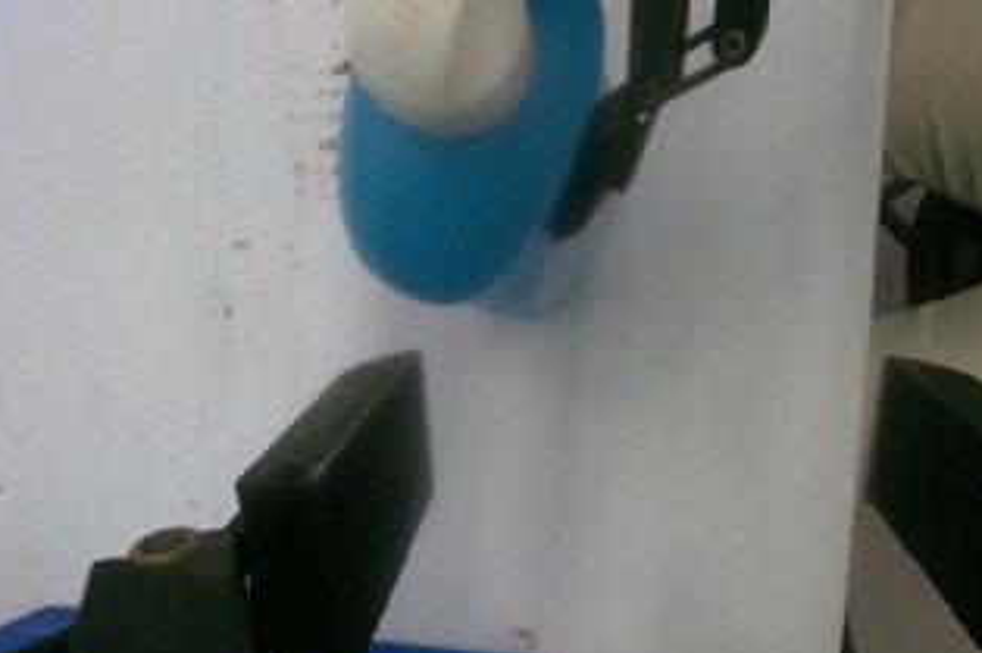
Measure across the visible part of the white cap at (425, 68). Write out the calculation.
Actual span ≈ 3.1 cm
Edge pixels: (354, 68), (530, 68)
Span in pixels = 530 − 354 = 176 px
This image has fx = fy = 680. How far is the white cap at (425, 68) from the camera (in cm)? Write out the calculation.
Depth = focal length × actual span / span in pixels = 680 × 3.1 / 176 = 12.0 cm
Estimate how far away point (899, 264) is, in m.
0.719
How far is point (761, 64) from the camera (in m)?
0.294
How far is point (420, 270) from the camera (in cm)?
15.2
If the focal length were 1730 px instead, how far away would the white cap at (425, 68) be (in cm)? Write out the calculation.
Depth = focal length × actual span / span in pixels = 1730 × 3.1 / 176 = 30.5 cm
